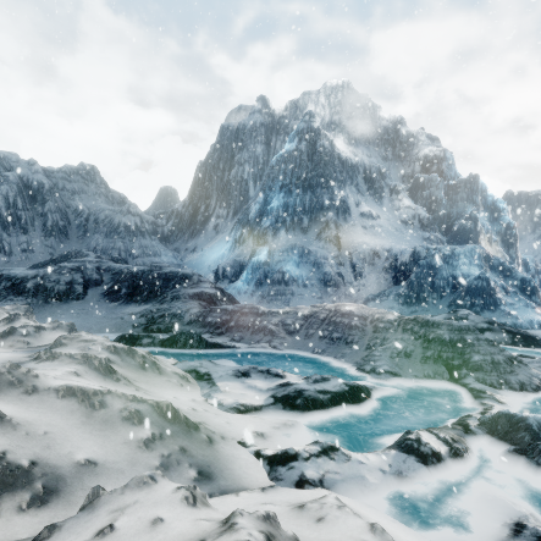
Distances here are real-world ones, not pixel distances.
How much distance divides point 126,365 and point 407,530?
20.7ft

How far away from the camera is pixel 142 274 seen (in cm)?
2014

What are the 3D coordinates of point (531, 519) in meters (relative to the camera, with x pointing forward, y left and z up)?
(4.47, -3.18, -3.02)

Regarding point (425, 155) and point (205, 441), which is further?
point (425, 155)

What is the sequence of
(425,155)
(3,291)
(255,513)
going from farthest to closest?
(425,155) → (3,291) → (255,513)

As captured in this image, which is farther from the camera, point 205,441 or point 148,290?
point 148,290

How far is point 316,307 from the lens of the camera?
16455 millimetres

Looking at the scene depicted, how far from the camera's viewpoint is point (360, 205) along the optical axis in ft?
129

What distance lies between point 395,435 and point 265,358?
6.71 m

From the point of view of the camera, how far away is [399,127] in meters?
51.1

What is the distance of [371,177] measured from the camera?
42871 mm

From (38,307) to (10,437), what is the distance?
14.8 meters

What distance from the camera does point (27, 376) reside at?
563 cm

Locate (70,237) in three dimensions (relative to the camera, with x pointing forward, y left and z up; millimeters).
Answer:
(34439, 16674, 2770)

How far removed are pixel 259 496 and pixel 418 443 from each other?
110 inches

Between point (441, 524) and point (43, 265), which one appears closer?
point (441, 524)

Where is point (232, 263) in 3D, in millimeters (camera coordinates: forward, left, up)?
(33566, 3072, 621)

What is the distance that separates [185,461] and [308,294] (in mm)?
20707

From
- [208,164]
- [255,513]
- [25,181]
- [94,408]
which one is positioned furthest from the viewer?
[208,164]

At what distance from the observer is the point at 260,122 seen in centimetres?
5092

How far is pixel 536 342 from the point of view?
1629 centimetres

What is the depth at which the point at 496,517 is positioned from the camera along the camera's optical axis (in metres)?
4.61

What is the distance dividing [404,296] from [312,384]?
18.8m
